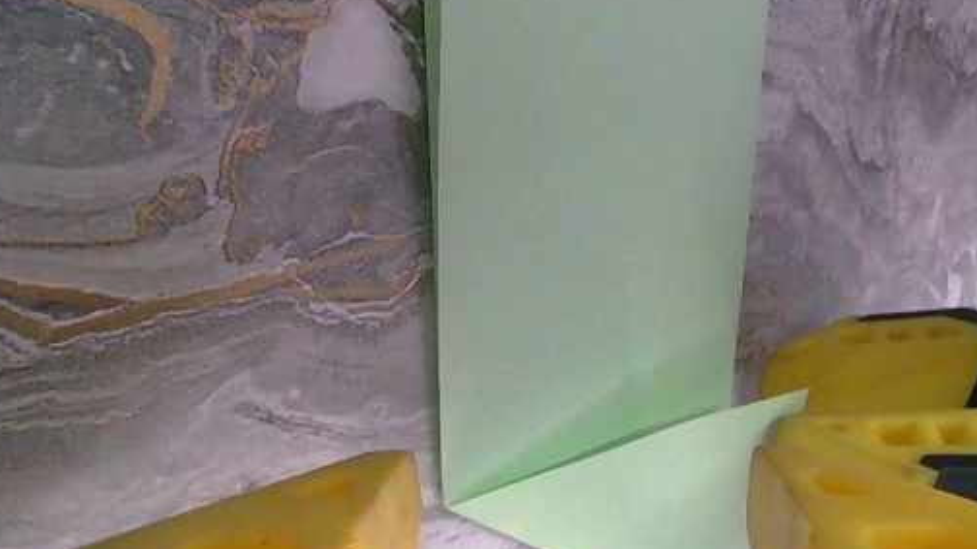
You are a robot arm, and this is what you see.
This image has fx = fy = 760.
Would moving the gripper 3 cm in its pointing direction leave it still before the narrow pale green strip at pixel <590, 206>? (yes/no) Yes
